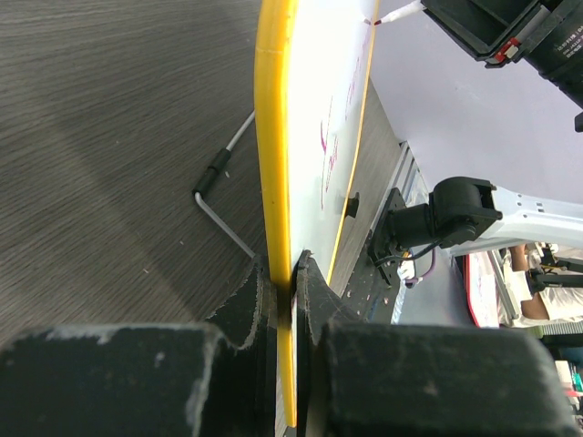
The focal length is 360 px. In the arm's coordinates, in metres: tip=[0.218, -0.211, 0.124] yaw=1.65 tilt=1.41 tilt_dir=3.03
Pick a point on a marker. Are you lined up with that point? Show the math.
Marker: at (397, 14)
Spot straight below the gripper: (139, 302)
Error right in the picture ≈ 0.117 m
Error up in the picture ≈ 0.260 m
Picture right, in the arm's axes = (cos(yaw), sin(yaw)) = (cos(1.65), sin(1.65)) = (-0.079, 0.997)
Picture up, in the arm's axes = (-sin(yaw), cos(yaw)) = (-0.997, -0.079)
Move = error right × picture right + error up × picture up = 0.117 × (-0.079, 0.997) + 0.260 × (-0.997, -0.079) = (-0.268, 0.096) m
New position = tip + move = (0.218, -0.211) + (-0.268, 0.096) = (-0.050, -0.115) m
Length of the move = √((-0.268)² + 0.096²) = 0.285 m
Lined up (within 0.02 m)? 0.285 ≥ 0.02, so no
